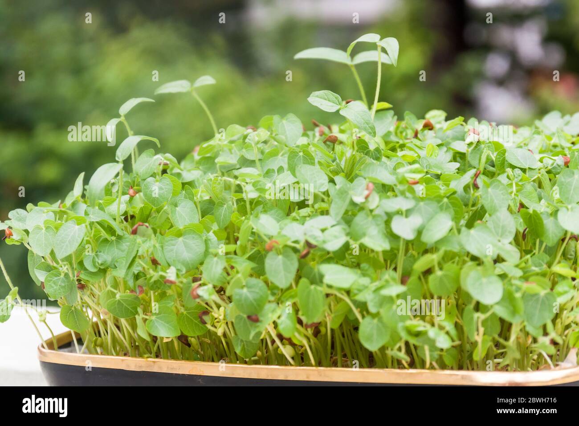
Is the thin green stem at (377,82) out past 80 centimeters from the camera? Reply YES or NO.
NO.
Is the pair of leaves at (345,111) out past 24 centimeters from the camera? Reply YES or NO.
YES.
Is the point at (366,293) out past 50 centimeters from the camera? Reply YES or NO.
NO.
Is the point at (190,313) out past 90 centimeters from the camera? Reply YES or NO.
NO.
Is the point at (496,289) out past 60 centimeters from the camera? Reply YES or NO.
NO.
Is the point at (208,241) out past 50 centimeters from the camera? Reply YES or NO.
NO.
